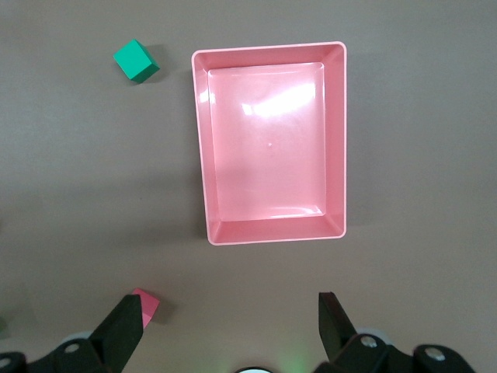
Q1. If the pink bin seen at (272, 102) stays put, which way does the green cube seen at (138, 65) go to reach it, right or left?
A1. right

Q2. Estimate the width of the green cube seen at (138, 65): is it above 8.9 centimetres? (Y/N)
A2. N.

